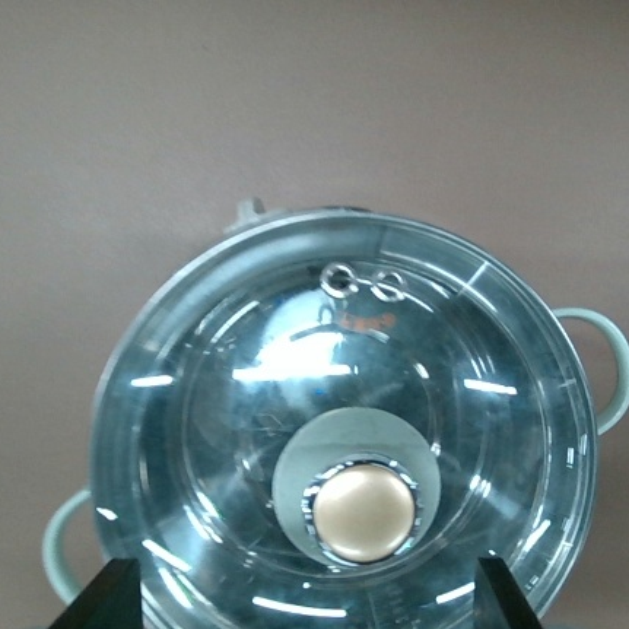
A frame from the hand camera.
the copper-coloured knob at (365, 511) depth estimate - 8.4 in.
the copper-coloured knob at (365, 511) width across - 1.5 in.
